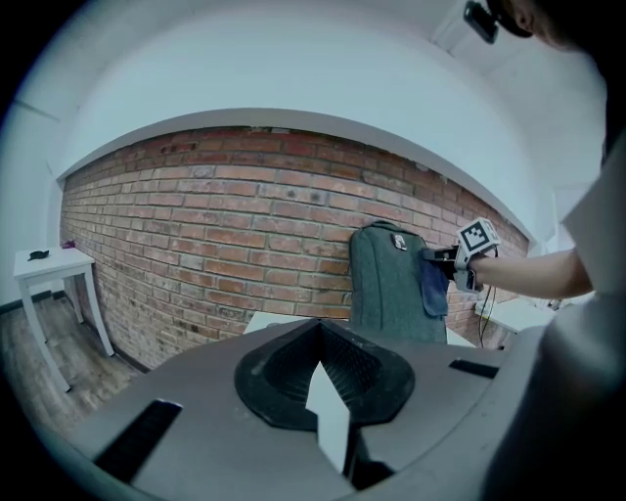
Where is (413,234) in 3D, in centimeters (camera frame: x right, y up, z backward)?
(34.7, 4.9, -46.0)

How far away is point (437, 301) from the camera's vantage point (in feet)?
0.948

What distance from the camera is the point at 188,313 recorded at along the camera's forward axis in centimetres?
47.7

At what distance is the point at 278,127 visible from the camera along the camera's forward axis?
0.455 meters

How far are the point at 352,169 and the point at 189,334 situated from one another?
0.976 metres

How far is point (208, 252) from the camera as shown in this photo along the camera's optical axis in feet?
1.547

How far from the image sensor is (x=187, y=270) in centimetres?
46.6

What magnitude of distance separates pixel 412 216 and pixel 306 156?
1.572ft

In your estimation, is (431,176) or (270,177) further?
(431,176)

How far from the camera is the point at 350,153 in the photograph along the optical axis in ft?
1.605

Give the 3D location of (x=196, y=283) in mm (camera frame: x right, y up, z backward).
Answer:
(-461, -136, -473)

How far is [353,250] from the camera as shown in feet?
1.321

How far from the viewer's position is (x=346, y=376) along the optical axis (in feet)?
0.244

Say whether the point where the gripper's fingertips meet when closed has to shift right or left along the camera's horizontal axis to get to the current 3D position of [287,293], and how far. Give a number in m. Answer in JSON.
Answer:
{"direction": "left", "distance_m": 0.107}

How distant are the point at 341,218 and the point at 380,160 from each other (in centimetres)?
29.2

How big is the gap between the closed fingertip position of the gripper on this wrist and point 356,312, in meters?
0.245

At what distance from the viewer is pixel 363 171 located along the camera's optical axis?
500mm

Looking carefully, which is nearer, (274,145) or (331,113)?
(331,113)

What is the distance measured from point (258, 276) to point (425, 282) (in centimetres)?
51.3

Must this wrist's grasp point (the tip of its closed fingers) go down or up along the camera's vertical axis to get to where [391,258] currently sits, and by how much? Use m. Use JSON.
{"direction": "up", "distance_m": 0.025}

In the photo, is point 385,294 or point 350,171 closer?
point 385,294

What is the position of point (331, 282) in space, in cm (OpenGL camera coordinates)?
(6.0, -12.3, -52.2)

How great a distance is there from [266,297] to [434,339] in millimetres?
524

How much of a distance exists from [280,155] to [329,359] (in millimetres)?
578

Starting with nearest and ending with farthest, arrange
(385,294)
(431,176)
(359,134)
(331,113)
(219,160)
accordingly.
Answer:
(385,294), (331,113), (359,134), (219,160), (431,176)

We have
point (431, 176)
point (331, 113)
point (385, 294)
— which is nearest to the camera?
point (385, 294)

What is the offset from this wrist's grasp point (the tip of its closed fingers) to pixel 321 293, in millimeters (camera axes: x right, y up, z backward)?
(17, -110, -412)
